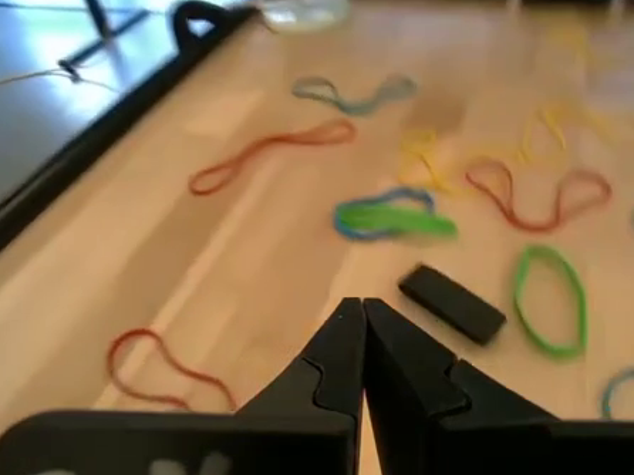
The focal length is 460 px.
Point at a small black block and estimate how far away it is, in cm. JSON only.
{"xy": [451, 302], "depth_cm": 25.2}
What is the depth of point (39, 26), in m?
3.205
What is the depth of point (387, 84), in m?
0.442
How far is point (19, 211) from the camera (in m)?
0.347
